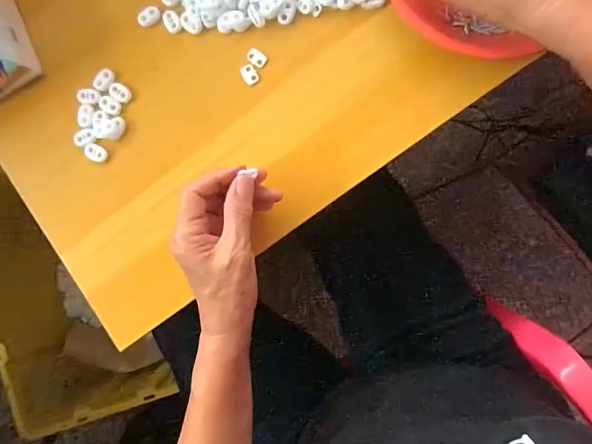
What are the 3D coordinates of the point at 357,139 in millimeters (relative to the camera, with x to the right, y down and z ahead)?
(61, -82, 395)

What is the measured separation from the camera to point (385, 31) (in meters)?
0.375

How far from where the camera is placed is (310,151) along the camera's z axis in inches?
15.58

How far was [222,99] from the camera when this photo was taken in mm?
381

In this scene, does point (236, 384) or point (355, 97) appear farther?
point (355, 97)

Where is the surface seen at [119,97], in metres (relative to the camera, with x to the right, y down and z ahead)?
(-0.169, -0.120, 0.384)

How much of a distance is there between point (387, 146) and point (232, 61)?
6.67 inches

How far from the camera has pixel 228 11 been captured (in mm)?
370

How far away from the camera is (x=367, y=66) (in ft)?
1.251

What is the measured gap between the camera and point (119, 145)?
1.274 ft

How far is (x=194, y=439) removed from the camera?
319 millimetres

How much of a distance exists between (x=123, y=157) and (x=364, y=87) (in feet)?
0.794

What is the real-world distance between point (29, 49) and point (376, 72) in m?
0.335

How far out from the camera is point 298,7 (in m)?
0.372

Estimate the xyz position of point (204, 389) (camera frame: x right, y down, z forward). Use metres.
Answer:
(-0.072, 0.132, 0.321)

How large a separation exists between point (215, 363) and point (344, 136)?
237mm

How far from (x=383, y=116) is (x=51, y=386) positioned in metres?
0.793

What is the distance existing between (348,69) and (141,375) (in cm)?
69.6

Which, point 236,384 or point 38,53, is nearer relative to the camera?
point 236,384

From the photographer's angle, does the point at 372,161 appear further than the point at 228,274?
Yes

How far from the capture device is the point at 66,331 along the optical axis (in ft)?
2.720
